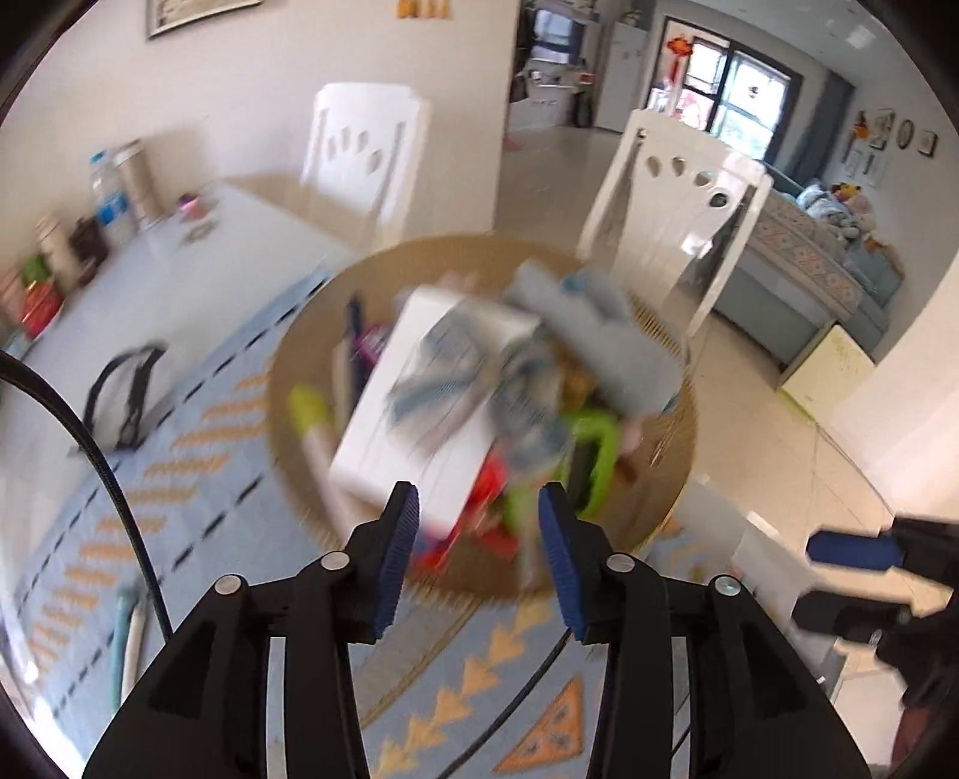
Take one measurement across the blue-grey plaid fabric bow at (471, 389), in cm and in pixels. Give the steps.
Actual size ≈ 6.8 cm
Opposite edges: (417, 370), (562, 422)
Size in the image = √((562 - 417)² + (422 - 370)²) = 154 px
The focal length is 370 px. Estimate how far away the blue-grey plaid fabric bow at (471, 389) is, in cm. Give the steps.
Depth = focal length · actual size / size in the image = 370 · 6.8 / 154 = 16.3 cm
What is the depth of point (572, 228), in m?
1.99
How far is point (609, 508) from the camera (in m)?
0.20
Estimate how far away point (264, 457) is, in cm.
24.1
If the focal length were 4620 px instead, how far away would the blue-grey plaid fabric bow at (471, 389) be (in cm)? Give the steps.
Depth = focal length · actual size / size in the image = 4620 · 6.8 / 154 = 204.0 cm
